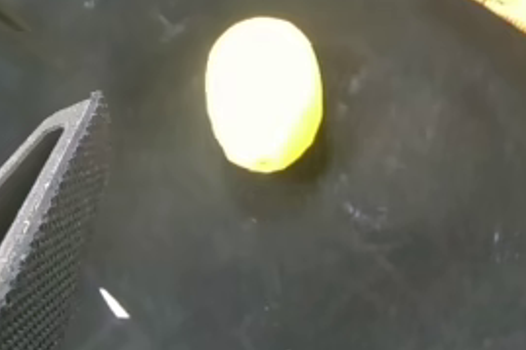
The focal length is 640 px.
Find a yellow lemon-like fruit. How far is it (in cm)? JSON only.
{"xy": [263, 79], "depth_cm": 32.3}
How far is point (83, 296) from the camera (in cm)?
34.1
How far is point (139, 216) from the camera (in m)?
0.354
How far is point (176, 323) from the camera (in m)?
0.328
